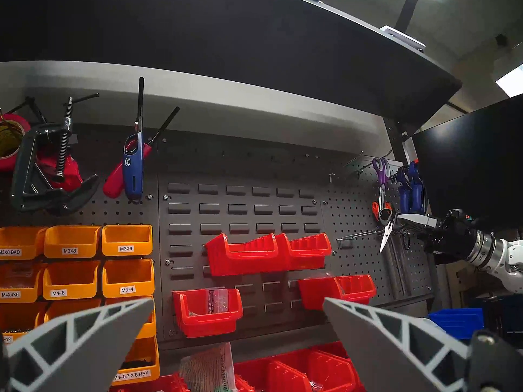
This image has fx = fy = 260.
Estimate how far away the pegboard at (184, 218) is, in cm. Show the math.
Physical span ≈ 52.1 cm
Edge pixels: (170, 131), (206, 343)
Span in the image = √((206 - 170)² + (343 - 131)²) = 215 px
Distance from the camera = focal length · physical span / span in the image = 260 · 52.1 / 215 = 63.0 cm
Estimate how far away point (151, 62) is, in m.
0.639
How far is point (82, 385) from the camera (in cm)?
6.6
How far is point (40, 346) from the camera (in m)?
0.062
